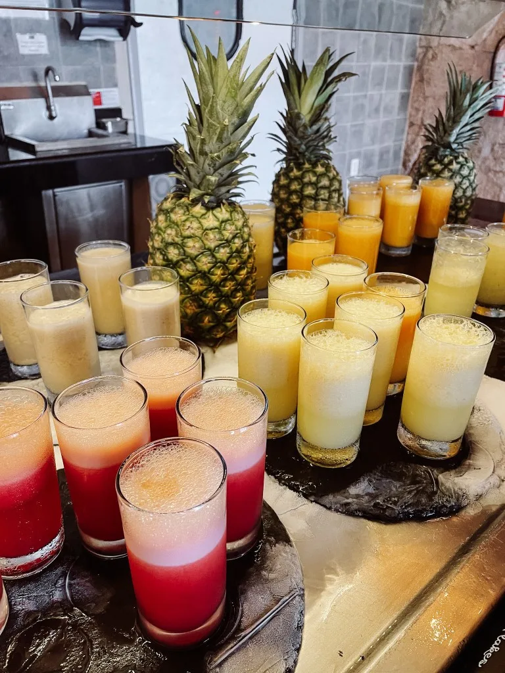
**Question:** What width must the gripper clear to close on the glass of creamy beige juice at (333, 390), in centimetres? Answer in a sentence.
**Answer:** Edge to edge, the glass of creamy beige juice at (333, 390) spans 5.9 centimetres.

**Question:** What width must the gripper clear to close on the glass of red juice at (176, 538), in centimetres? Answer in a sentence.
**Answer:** Edge to edge, the glass of red juice at (176, 538) spans 6.5 centimetres.

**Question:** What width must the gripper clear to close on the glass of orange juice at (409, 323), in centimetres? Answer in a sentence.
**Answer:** Edge to edge, the glass of orange juice at (409, 323) spans 5.6 centimetres.

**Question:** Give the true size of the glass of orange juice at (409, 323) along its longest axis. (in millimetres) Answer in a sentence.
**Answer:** Along its longest axis, the glass of orange juice at (409, 323) measures 115 millimetres.

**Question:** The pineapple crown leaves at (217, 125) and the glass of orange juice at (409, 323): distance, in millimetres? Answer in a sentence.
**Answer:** The glass of orange juice at (409, 323) lies at a distance from the pineapple crown leaves at (217, 125) of about 279 millimetres.

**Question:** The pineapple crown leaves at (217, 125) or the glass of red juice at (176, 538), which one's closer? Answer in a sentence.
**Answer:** From the camera's viewpoint, the closer of the glass of red juice at (176, 538) and the pineapple crown leaves at (217, 125) is the glass of red juice.

